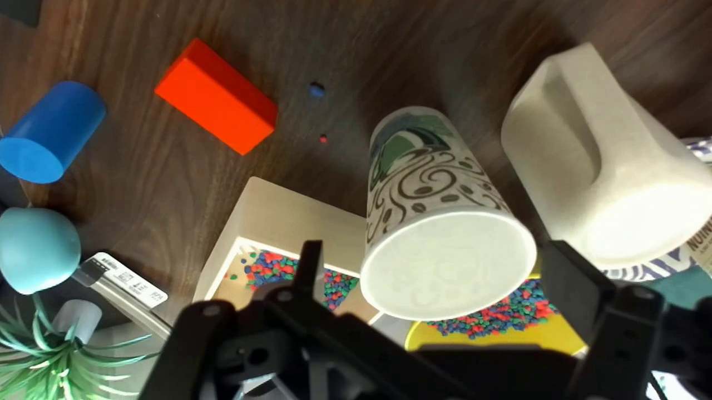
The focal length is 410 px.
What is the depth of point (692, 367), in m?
0.11
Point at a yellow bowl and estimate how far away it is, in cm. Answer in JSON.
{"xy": [500, 333], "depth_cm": 42.4}
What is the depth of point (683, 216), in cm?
20.3
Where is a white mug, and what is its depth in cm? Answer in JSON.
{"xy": [606, 161], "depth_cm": 19.3}
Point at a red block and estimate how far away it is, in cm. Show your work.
Location: (217, 98)
Opposite edges: (199, 125), (241, 75)
Span in the image = sqrt((241 - 199)^2 + (125 - 75)^2) = 65 px
Actual span: about 3.8 cm
Distance = focal length * actual span / span in the image = 410 * 3.8 / 65 = 24.0 cm
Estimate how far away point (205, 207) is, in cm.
32.4
